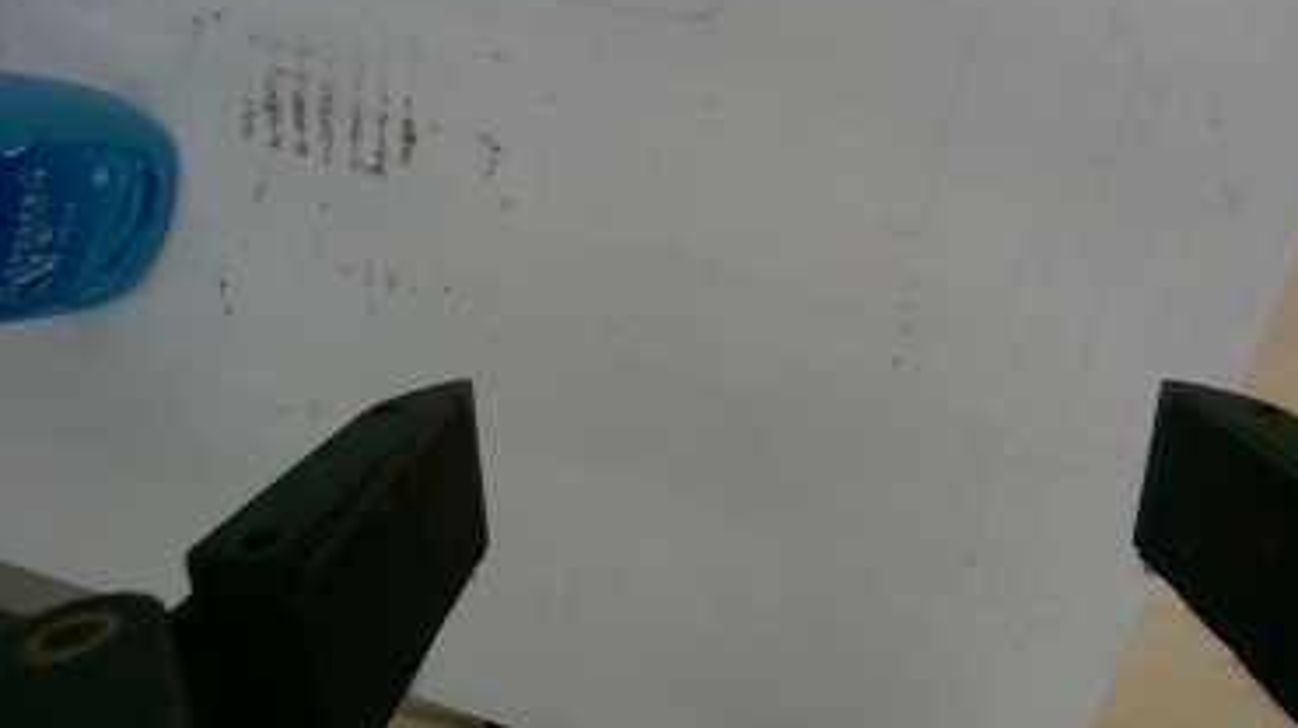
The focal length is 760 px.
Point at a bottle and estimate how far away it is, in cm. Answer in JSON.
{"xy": [78, 197], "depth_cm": 26.9}
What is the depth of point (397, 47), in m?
0.278
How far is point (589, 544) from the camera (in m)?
0.312
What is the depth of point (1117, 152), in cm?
25.0
